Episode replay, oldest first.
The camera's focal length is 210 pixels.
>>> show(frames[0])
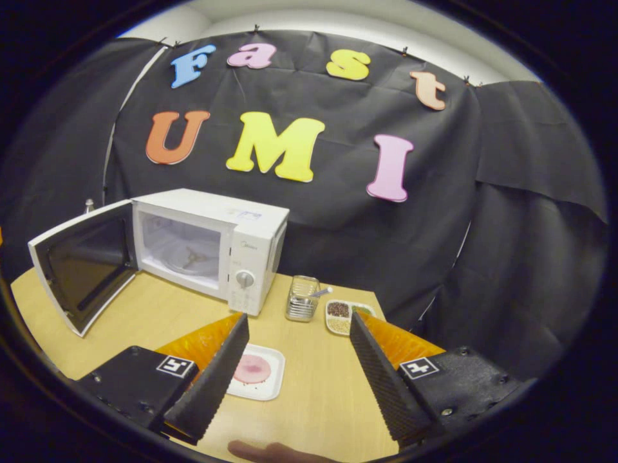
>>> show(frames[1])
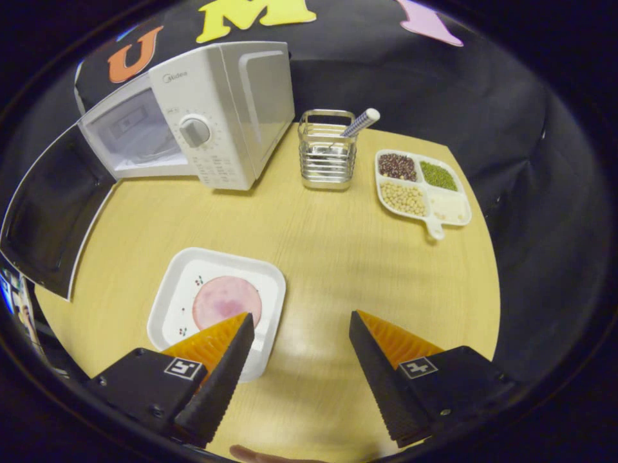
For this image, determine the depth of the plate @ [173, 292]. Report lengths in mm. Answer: 209
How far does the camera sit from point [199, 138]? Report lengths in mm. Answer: 196
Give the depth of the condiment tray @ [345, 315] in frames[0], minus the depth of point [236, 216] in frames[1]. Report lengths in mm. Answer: 288
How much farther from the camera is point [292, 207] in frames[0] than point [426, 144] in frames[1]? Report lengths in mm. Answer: 413
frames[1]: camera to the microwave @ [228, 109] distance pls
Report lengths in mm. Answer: 181
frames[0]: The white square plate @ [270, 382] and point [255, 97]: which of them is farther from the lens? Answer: point [255, 97]
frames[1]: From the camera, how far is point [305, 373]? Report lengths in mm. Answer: 163
